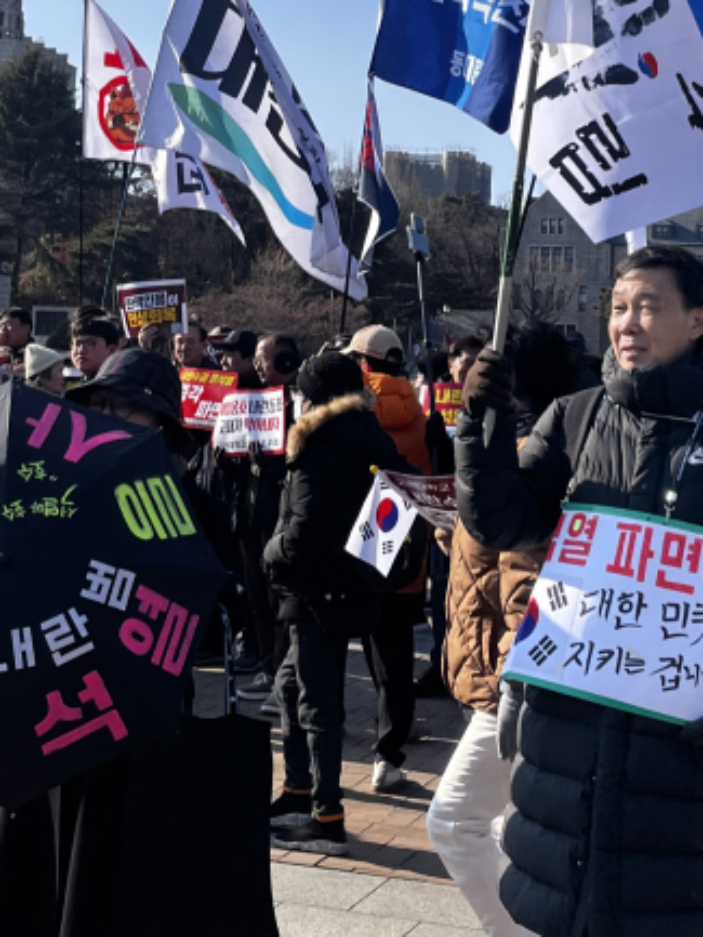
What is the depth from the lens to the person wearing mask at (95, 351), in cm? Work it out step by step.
Edge pixels: (89, 316), (89, 380)
Real span across the view ≈ 30.7 cm
Apparent span = 380 − 316 = 64 px
Focal length ≈ 1540 px
Distance from the camera = focal length × real span ÷ apparent span = 1540 × 30.7 ÷ 64 = 738.7 cm
